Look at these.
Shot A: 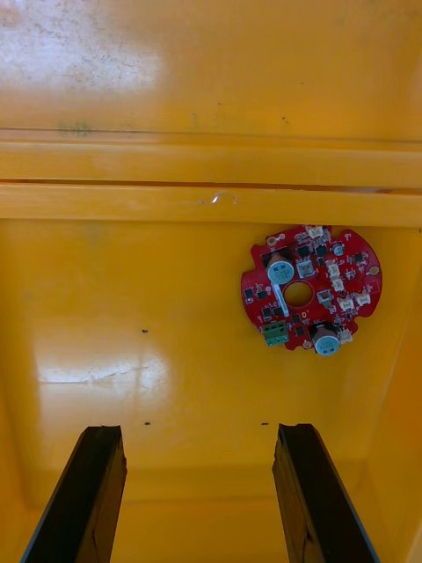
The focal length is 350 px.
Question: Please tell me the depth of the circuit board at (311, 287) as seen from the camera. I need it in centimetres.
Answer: 22.7

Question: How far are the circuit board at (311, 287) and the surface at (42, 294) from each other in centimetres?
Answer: 17.7

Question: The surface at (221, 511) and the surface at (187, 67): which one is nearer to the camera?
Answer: surface at (187, 67)

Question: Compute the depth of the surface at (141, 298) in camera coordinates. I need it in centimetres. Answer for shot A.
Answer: 23.1

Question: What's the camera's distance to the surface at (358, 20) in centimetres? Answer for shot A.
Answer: 18.1

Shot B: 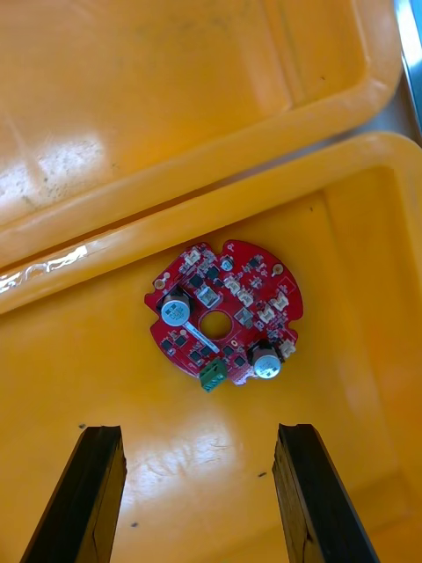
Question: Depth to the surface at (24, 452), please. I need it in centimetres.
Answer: 21.7

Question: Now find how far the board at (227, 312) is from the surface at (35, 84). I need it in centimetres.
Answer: 16.2

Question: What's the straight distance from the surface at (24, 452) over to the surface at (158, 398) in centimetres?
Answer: 9.2

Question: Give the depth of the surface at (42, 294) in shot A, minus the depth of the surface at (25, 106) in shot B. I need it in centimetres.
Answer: 4.5

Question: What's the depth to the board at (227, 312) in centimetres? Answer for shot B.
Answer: 20.7

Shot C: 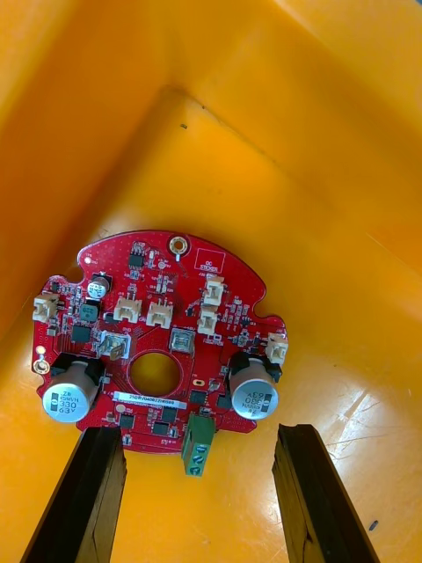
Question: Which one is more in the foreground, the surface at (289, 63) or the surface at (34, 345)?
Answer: surface at (289, 63)

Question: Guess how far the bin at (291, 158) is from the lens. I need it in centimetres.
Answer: 11.5

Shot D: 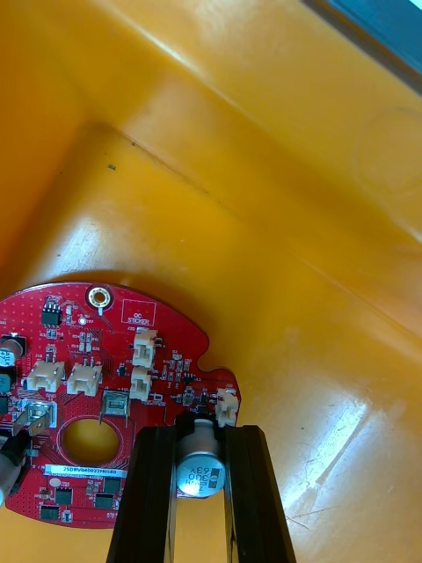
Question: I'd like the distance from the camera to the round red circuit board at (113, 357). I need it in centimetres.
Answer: 10.3

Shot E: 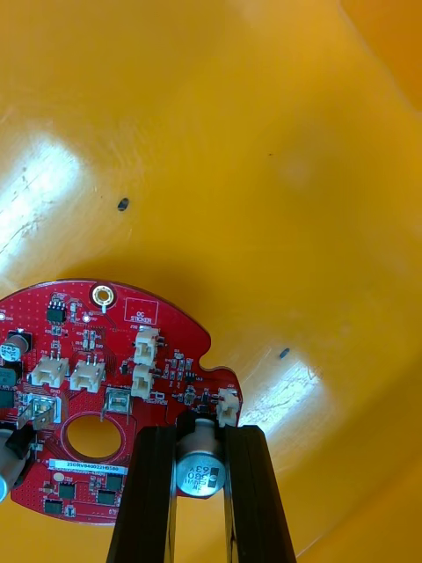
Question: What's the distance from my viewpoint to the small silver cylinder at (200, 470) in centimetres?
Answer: 9.5

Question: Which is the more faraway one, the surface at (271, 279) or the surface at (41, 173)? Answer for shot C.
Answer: surface at (271, 279)

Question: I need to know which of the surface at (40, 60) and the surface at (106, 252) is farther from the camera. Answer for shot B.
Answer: surface at (40, 60)

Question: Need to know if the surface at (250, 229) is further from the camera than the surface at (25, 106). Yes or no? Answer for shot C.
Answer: yes

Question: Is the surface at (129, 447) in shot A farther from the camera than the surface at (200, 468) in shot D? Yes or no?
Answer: yes

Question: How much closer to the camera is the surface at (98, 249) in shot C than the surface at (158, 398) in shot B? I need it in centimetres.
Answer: 10.5

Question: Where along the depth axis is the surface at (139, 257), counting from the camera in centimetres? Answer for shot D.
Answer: 11.1

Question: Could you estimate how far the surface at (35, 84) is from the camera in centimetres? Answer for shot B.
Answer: 18.0

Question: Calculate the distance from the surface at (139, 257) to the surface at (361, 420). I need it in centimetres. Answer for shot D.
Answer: 9.8

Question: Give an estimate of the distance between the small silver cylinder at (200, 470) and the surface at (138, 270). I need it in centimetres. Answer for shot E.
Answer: 6.8

